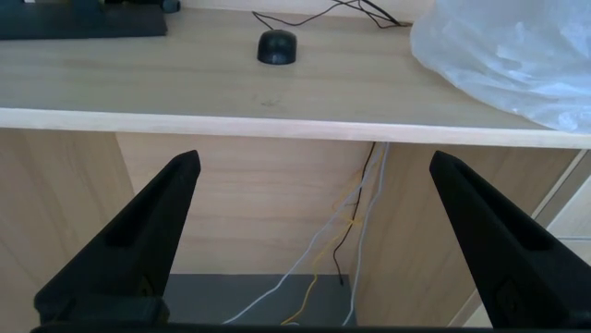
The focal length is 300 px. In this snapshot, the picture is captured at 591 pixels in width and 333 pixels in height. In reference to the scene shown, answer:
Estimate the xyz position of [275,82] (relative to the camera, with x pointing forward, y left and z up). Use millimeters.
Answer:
(312, 17, 93)

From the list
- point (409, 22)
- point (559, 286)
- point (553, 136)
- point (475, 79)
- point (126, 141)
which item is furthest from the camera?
point (126, 141)

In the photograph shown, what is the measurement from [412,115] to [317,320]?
0.915 m

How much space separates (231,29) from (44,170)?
401 mm

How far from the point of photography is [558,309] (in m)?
0.066

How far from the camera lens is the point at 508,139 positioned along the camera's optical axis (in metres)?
0.258

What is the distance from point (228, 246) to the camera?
101.9 cm

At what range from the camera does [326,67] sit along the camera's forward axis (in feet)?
1.194

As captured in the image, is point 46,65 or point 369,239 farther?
point 369,239

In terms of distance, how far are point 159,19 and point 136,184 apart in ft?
1.682

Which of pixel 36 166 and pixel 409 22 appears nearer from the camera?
pixel 36 166

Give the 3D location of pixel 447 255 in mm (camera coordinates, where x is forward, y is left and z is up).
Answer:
(516, -270, -143)

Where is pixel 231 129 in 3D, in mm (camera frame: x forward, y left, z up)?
(237, 47, 34)

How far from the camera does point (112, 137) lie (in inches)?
28.32

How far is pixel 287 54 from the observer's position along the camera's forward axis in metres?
0.363

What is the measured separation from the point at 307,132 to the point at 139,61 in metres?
0.231

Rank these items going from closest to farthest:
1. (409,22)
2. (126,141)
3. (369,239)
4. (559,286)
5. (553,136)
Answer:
(559,286) < (553,136) < (409,22) < (126,141) < (369,239)

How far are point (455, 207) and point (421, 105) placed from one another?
198mm

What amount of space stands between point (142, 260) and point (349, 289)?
42.23 inches

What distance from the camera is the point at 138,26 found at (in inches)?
16.91

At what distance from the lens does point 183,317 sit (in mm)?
992

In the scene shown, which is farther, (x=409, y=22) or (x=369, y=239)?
(x=369, y=239)

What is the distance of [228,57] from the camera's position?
371 mm
